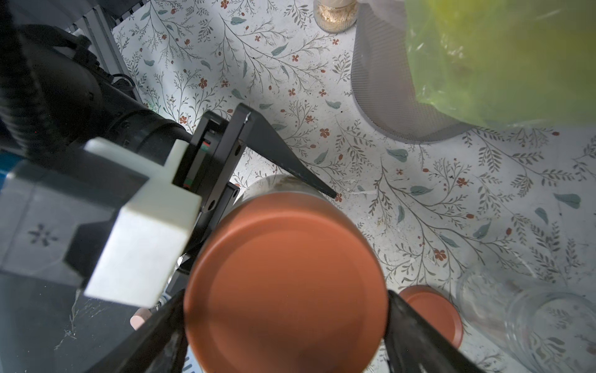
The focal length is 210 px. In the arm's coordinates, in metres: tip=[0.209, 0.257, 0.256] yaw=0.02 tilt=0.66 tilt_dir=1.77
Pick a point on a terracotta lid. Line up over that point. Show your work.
Terracotta lid: pixel (286, 301)
Spot straight below the gripper: (290, 302)
Gap right in the picture ~ 0.000 m
Gap up in the picture ~ 0.005 m
Picture right, in the arm's axes = (cos(yaw), sin(yaw)) = (cos(0.02), sin(0.02)) = (1.000, 0.020)
Picture up, in the arm's axes = (-sin(yaw), cos(yaw)) = (-0.020, 1.000)
Move = gap right * picture right + gap up * picture up = 0.000 * (1.000, 0.020) + 0.005 * (-0.020, 1.000) = (0.000, 0.005) m
Goal = tip + move = (0.209, 0.257) + (0.000, 0.005) = (0.209, 0.262) m
Length of the move = sqrt(0.000**2 + 0.005**2) = 0.005 m
Lined up before the move (within 0.02 m)? 0.005 < 0.02, so yes
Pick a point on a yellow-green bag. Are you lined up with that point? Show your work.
Yellow-green bag: pixel (501, 58)
Spot straight below the gripper: (290, 302)
Gap right in the picture ~ 0.115 m
Gap up in the picture ~ 0.117 m
Picture right, in the arm's axes = (cos(yaw), sin(yaw)) = (cos(0.02), sin(0.02)) = (1.000, 0.020)
Picture up, in the arm's axes = (-sin(yaw), cos(yaw)) = (-0.020, 1.000)
Move = gap right * picture right + gap up * picture up = 0.115 * (1.000, 0.020) + 0.117 * (-0.020, 1.000) = (0.113, 0.119) m
Goal = tip + move = (0.209, 0.257) + (0.113, 0.119) = (0.322, 0.376) m
Length of the move = sqrt(0.113**2 + 0.119**2) = 0.164 m
Lined up (within 0.02 m)? 0.164 >= 0.02, so no
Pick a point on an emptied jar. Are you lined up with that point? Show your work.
Emptied jar: pixel (342, 16)
Spot straight below the gripper: (290, 302)
Gap right in the picture ~ 0.058 m
Gap up in the picture ~ 0.350 m
Picture right, in the arm's axes = (cos(yaw), sin(yaw)) = (cos(0.02), sin(0.02)) = (1.000, 0.020)
Picture up, in the arm's axes = (-sin(yaw), cos(yaw)) = (-0.020, 1.000)
Move = gap right * picture right + gap up * picture up = 0.058 * (1.000, 0.020) + 0.350 * (-0.020, 1.000) = (0.051, 0.351) m
Goal = tip + move = (0.209, 0.257) + (0.051, 0.351) = (0.260, 0.608) m
Length of the move = sqrt(0.051**2 + 0.351**2) = 0.355 m
Lined up (within 0.02 m)? 0.355 >= 0.02, so no
